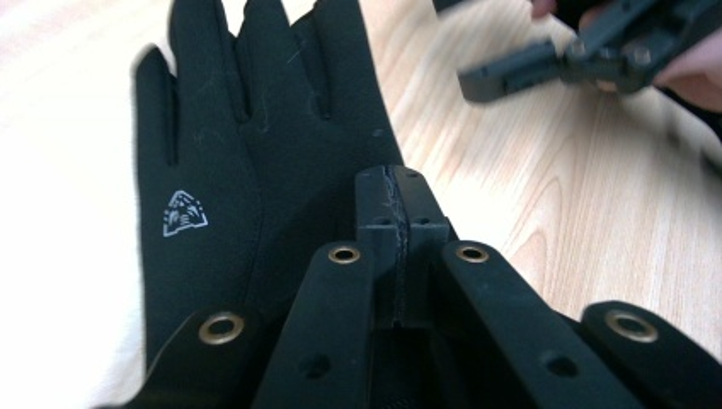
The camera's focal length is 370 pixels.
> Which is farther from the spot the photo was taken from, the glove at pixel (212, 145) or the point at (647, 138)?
The point at (647, 138).
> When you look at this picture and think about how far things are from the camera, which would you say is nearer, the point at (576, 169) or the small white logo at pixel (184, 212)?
The small white logo at pixel (184, 212).
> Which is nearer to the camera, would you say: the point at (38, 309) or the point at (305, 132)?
The point at (38, 309).
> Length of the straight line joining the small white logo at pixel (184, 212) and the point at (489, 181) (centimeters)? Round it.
15 cm.
